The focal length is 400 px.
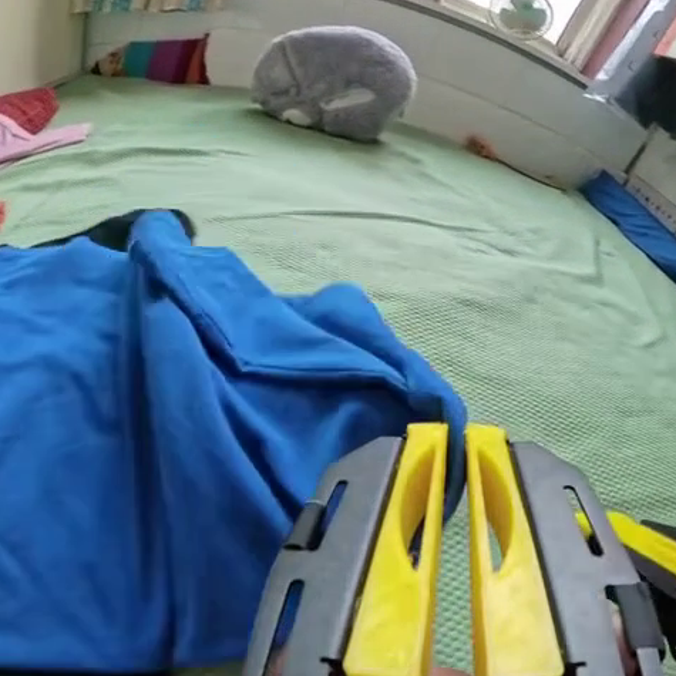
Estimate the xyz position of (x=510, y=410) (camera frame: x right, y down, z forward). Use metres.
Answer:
(0.156, 0.063, 0.338)

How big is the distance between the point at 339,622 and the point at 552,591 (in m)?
0.042

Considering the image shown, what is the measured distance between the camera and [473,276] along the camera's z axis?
1.670 feet

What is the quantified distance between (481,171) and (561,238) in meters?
0.377

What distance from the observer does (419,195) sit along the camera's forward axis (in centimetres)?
76.4

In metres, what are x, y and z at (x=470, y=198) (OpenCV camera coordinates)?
(0.268, -0.315, 0.836)

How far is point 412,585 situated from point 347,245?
0.463 meters

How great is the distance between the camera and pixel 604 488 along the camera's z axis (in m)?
0.282

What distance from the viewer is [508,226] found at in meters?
0.760

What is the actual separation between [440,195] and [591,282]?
34.6cm

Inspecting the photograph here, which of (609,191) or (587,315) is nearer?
(587,315)

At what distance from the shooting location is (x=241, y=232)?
468 mm

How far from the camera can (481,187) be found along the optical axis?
3.104ft

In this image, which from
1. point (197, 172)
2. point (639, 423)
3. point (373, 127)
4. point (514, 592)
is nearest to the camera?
point (514, 592)

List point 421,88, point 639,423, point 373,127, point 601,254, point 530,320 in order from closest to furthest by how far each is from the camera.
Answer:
point 639,423 → point 530,320 → point 601,254 → point 373,127 → point 421,88

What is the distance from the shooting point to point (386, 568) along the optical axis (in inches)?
2.77

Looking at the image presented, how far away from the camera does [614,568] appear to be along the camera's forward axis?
57 mm

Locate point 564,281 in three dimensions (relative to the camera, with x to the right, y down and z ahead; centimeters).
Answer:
(36.1, -11.1, 59.4)

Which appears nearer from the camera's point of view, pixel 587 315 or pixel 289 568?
pixel 289 568

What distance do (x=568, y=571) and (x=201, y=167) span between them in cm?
71.1

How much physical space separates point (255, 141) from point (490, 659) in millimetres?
900

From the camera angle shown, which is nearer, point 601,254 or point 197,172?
point 197,172

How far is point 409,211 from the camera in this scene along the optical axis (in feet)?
2.154
